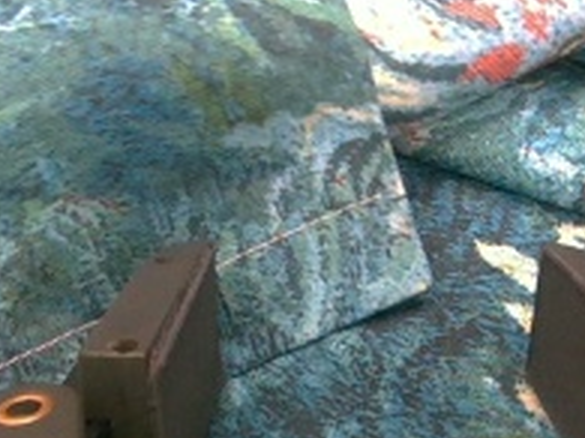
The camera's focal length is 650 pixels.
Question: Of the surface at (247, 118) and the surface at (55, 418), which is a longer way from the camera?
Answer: the surface at (247, 118)

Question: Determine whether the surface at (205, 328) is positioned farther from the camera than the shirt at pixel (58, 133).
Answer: no

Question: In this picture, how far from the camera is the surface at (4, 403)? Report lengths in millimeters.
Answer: about 68 millimetres

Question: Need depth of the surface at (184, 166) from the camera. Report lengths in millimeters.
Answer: about 128 millimetres

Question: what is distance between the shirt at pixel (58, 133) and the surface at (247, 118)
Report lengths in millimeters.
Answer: about 36 millimetres

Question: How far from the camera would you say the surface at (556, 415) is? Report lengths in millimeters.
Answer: about 86 millimetres

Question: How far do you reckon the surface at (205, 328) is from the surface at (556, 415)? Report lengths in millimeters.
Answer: about 50 millimetres

